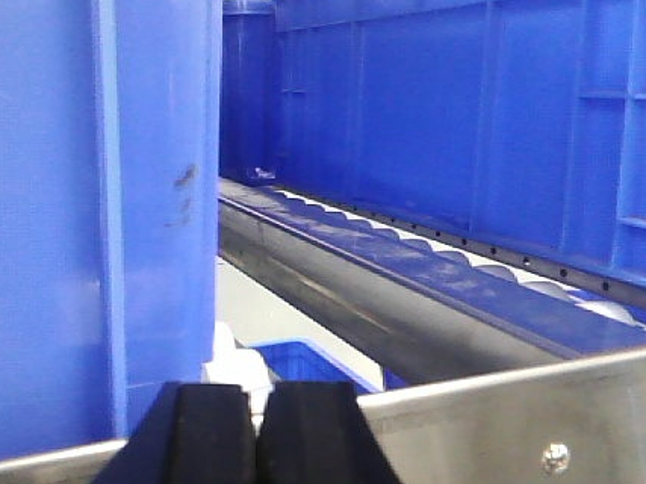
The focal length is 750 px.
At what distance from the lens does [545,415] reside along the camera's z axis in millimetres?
238

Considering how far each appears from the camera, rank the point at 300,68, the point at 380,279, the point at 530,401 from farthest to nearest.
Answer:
the point at 300,68, the point at 380,279, the point at 530,401

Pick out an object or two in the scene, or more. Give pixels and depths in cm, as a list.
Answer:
- steel rail (563, 463): 24.3 cm
- roller track (382, 268): 38.8 cm
- long blue crate (503, 86): 41.3 cm

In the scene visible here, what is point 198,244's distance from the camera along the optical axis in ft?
0.689

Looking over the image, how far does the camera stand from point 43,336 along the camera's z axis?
19.1 cm

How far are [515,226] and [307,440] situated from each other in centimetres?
34.5

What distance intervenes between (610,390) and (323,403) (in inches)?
6.82

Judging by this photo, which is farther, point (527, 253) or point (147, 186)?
point (527, 253)

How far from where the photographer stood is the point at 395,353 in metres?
0.377

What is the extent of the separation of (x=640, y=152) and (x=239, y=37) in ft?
1.364

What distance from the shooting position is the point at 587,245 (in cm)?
37.7

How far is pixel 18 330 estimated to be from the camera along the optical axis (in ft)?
0.612

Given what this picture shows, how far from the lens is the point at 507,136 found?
419 mm

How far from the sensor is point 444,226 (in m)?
0.470

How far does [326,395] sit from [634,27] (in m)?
0.291

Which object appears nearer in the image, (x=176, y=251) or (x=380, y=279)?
(x=176, y=251)

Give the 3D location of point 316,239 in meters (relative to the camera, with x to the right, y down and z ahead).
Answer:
(-0.004, -0.001, 0.458)

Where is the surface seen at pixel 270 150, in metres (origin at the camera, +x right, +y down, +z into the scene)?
(-0.049, -0.085, 0.687)
